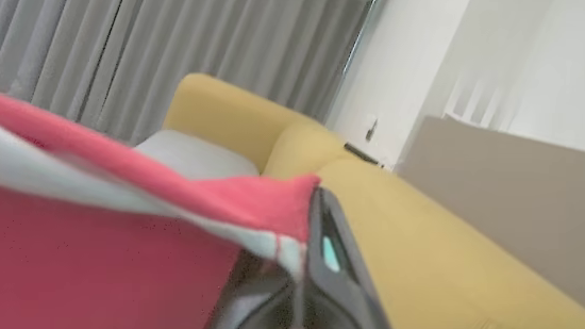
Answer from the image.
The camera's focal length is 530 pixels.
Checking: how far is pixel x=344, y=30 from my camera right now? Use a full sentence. In camera coordinates, pixel x=344, y=30 has a depth of 360 cm.
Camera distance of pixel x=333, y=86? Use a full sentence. The distance from the camera to pixel x=333, y=86 is 365 cm.
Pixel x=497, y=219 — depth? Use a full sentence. Pixel x=497, y=219 appears at a camera distance of 112 cm.
